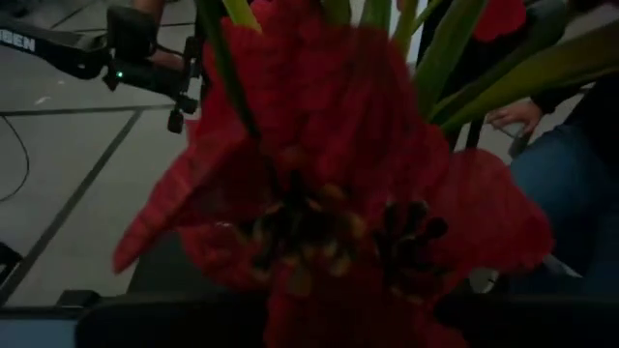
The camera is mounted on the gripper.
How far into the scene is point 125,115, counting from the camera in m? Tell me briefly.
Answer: Maybe 2.47 metres.
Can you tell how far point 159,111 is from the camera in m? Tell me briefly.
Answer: The depth is 2.47 metres.
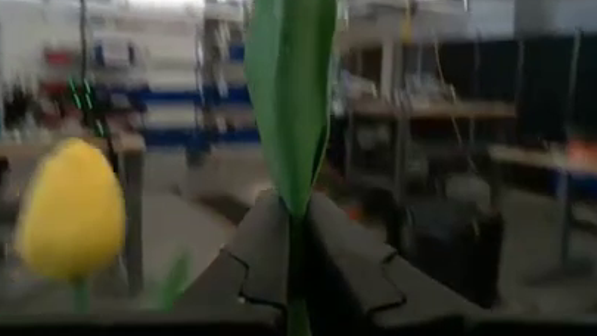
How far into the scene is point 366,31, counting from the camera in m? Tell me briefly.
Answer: Maybe 4.50 metres.
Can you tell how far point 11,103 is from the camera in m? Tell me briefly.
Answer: The depth is 2.77 metres.
